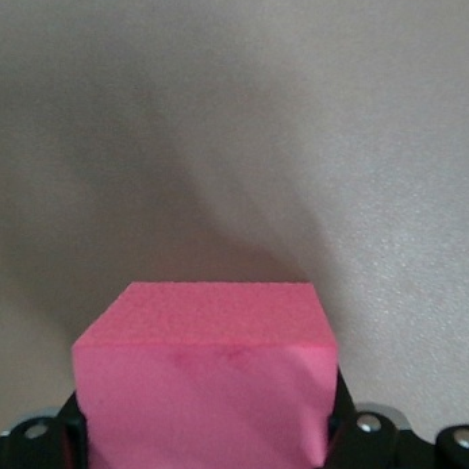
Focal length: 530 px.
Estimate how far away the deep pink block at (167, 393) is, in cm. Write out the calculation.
Real span ≈ 5.8 cm
Opposite edges: (77, 393), (334, 393)
Apparent span = 334 - 77 = 257 px
Distance from the camera = focal length * real span / apparent span = 530 * 5.8 / 257 = 12.0 cm
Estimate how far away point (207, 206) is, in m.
0.17
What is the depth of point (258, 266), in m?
0.17
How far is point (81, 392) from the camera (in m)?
0.12
